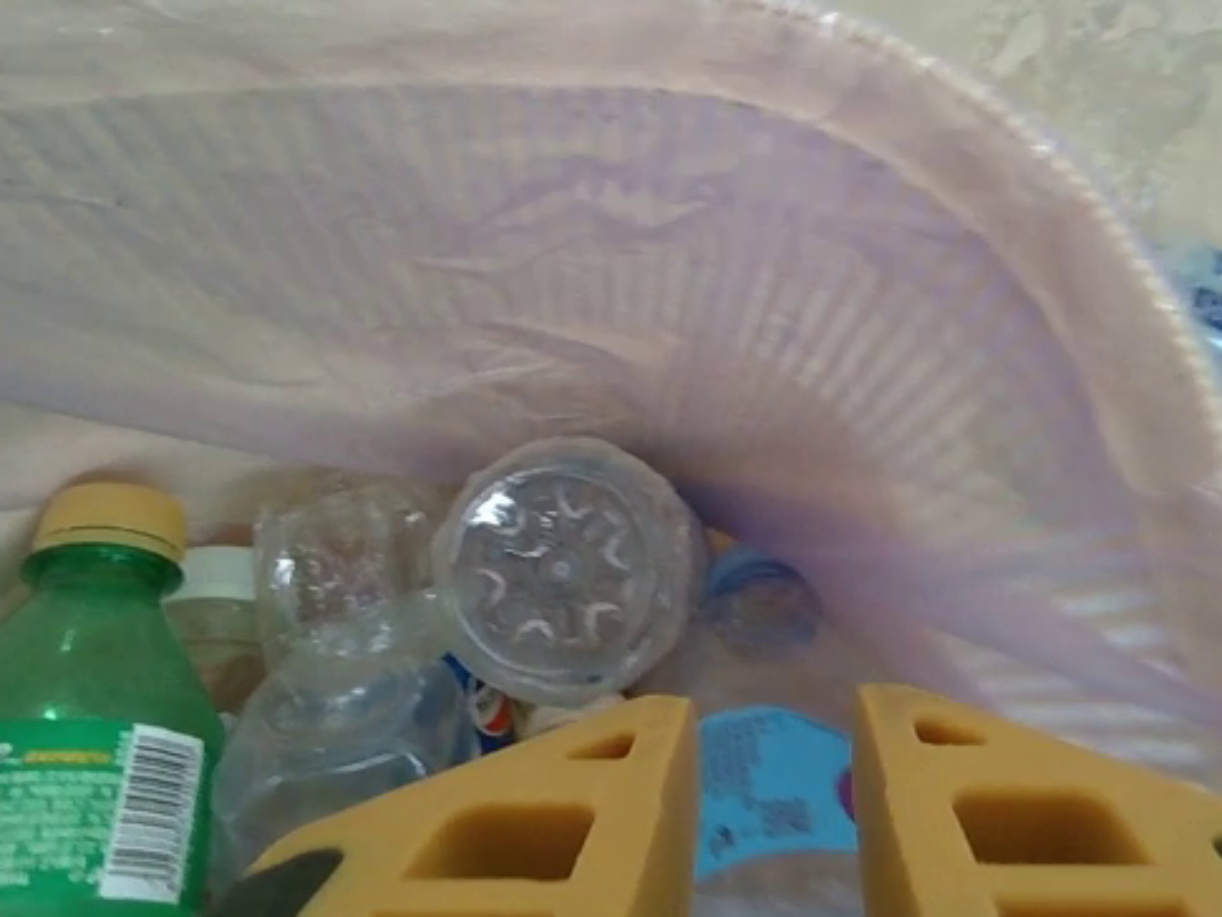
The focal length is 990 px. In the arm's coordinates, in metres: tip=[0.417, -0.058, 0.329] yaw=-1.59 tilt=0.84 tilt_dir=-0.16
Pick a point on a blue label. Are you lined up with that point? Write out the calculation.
Blue label: pixel (769, 784)
Where the gripper would land if lowered straight down: (637, 752)
Gap right in the image: about 0.015 m
Gap up in the image: about -0.007 m
Image right, in the arm's axes = (cos(yaw), sin(yaw)) = (cos(-1.59), sin(-1.59)) = (-0.019, -1.000)
Image up, in the arm's axes = (-sin(yaw), cos(yaw)) = (1.000, -0.019)
Move = gap right * image right + gap up * image up = 0.015 * (-0.019, -1.000) + (-0.007) * (1.000, -0.019) = (-0.007, -0.015) m
Goal = tip + move = (0.417, -0.058) + (-0.007, -0.015) = (0.410, -0.073) m
Distance to move = sqrt((-0.007)^2 + (-0.015)^2) = 0.017 m
Lined up (within 0.02 m)? 0.017 < 0.02, so yes
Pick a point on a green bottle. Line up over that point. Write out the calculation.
Green bottle: pixel (76, 759)
Where the gripper would land if lowered straight down: (637, 752)
Gap right in the image: about -0.112 m
Gap up in the image: about -0.004 m
Image right, in the arm's axes = (cos(yaw), sin(yaw)) = (cos(-1.59), sin(-1.59)) = (-0.019, -1.000)
Image up, in the arm's axes = (-sin(yaw), cos(yaw)) = (1.000, -0.019)
Move = gap right * image right + gap up * image up = -0.112 * (-0.019, -1.000) + (-0.004) * (1.000, -0.019) = (-0.002, 0.112) m
Goal = tip + move = (0.417, -0.058) + (-0.002, 0.112) = (0.415, 0.054) m
Distance to move = sqrt((-0.002)^2 + 0.112^2) = 0.112 m
Lined up already (within 0.02 m)? 0.112 >= 0.02, so no
